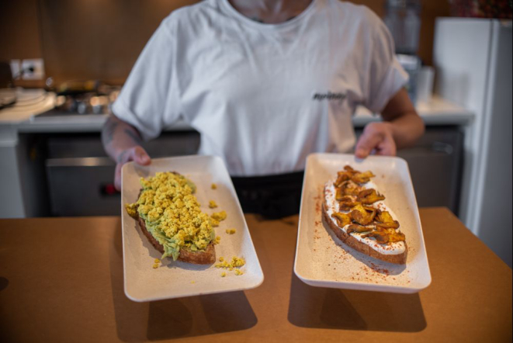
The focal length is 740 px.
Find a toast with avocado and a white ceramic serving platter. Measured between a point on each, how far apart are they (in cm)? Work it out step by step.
Toast with avocado: pixel (174, 219), depth ~ 115.5 cm
White ceramic serving platter: pixel (177, 269), depth ~ 108.6 cm
Gap across the image ~ 7.0 cm
Depth gap = 115.5 - 108.6 = 6.9 cm
Total distance = sqrt(gap across the image**2 + depth gap**2) = sqrt(7.0**2 + 6.9**2) = 9.8 cm
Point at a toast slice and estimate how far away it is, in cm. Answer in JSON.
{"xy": [360, 238], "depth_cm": 114.0}
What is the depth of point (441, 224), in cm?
134.0
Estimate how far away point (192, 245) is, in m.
1.102
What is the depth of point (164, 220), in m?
1.156
